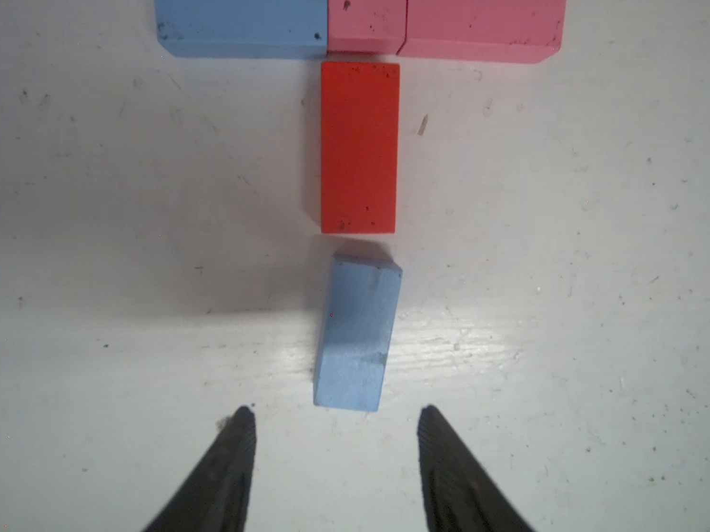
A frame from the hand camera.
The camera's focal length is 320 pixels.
Question: Along the direction of approach, how far does the red block at (359,145) lie ahead of the tips in metres? Answer in JSON.
Answer: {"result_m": 0.06}

Question: What is the lateral distance, with direction, from the gripper tips to the light blue block at (358,331) in metres? Answer in JSON. Positive means right.
Answer: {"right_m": 0.01}

Question: how much do i slide the jaws over and up or down so they're lined up on the red block at (359,145)
Use metres. Answer in JSON. Positive means right and up.
Answer: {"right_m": 0.01, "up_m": 0.06}

